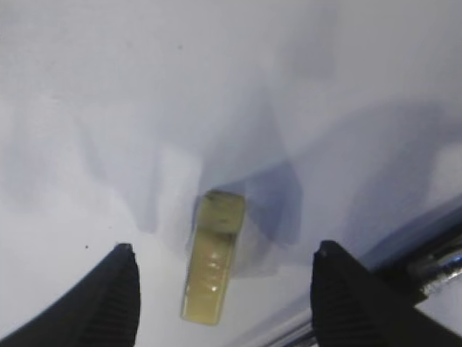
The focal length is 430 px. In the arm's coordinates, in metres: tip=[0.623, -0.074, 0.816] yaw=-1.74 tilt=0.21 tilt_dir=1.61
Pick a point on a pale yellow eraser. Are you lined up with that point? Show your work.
Pale yellow eraser: pixel (213, 269)
Where the gripper would land: (222, 254)
Offset right in the picture ≈ -0.002 m
Offset up in the picture ≈ 0.000 m
Picture right, in the arm's axes = (cos(yaw), sin(yaw)) = (cos(-1.74), sin(-1.74)) = (-0.168, -0.986)
Picture up, in the arm's axes = (-sin(yaw), cos(yaw)) = (0.986, -0.168)
Move = offset right × picture right + offset up × picture up = -0.002 × (-0.168, -0.986) + 0.000 × (0.986, -0.168) = (0.000, 0.002) m
Goal = tip + move = (0.623, -0.074) + (0.000, 0.002) = (0.623, -0.072) m
Length of the move = √(0.000² + 0.002²) = 0.002 m
Lined up (within 0.02 m)? 0.002 < 0.02, so yes
